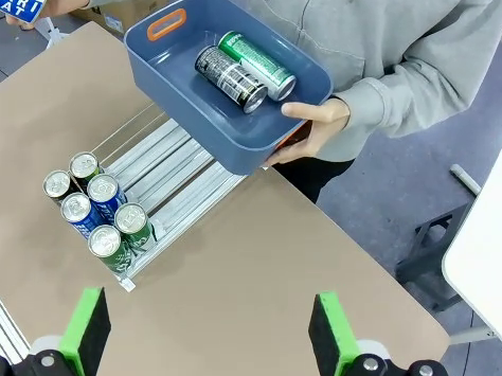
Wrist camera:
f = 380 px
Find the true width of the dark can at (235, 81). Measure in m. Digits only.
0.049

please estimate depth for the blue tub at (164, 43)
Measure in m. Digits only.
0.603

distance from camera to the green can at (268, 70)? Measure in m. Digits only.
0.549

